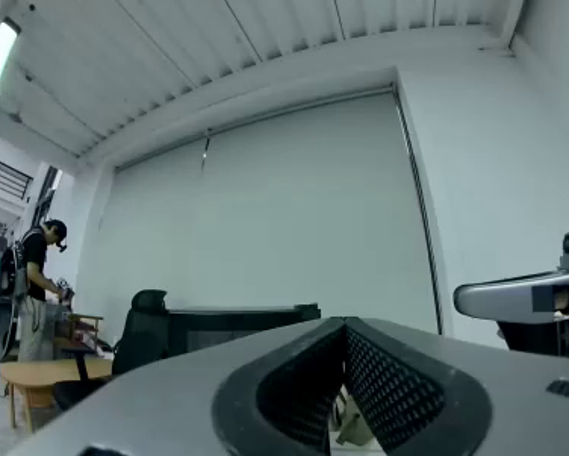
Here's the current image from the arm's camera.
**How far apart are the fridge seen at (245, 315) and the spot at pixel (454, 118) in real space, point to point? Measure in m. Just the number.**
1.49

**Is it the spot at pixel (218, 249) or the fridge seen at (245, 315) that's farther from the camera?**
spot at pixel (218, 249)

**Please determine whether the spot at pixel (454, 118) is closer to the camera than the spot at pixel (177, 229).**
yes

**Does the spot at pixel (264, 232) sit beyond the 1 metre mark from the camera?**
yes

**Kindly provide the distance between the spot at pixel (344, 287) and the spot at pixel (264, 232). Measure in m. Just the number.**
0.66

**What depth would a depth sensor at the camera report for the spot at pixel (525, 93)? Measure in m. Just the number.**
0.84

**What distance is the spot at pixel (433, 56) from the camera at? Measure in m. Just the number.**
1.18

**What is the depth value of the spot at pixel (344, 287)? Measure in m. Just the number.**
1.30

